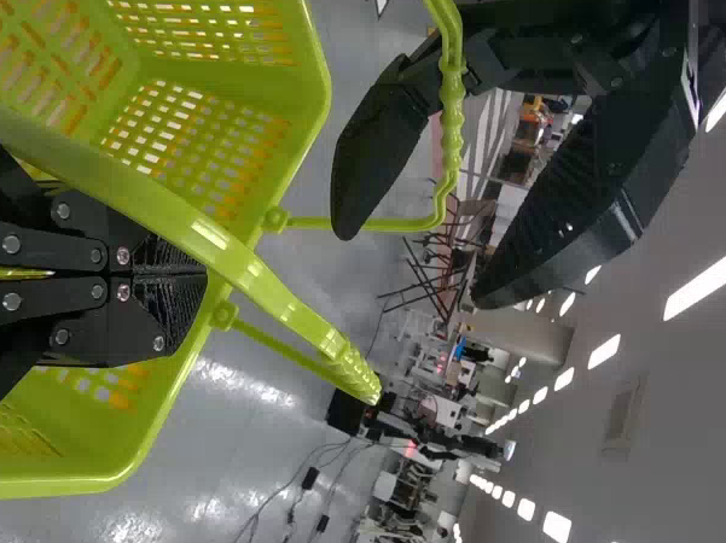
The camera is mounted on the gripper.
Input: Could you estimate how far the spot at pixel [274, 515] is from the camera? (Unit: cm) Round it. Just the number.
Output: 379
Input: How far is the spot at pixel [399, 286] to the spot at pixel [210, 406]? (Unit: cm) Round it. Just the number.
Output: 327
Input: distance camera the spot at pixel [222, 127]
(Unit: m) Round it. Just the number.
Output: 0.41
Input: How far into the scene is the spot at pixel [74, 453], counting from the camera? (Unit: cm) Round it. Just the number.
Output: 30
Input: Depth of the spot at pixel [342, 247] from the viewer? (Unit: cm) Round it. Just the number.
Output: 338
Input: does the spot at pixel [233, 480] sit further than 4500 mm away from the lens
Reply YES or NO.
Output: NO.
